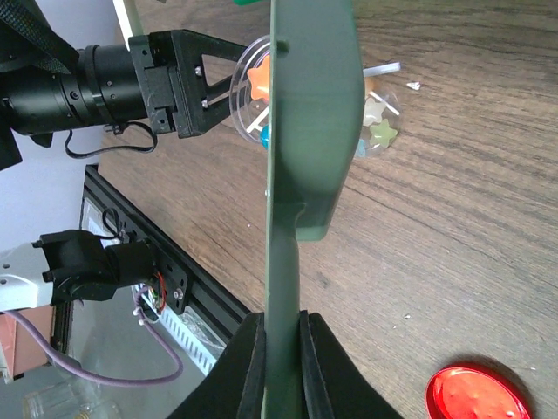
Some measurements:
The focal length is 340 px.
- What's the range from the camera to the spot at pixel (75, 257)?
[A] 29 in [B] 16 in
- B
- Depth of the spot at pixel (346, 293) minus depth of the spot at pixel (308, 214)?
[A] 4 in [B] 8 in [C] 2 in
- B
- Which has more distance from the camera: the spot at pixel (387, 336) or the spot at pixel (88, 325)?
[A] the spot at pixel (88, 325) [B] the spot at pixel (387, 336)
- A
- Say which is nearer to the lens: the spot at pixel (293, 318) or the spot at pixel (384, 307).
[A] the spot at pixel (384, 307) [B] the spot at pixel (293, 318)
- B
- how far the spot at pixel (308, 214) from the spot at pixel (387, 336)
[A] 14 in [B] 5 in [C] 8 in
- C
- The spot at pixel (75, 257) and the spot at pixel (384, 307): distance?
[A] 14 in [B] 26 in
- A
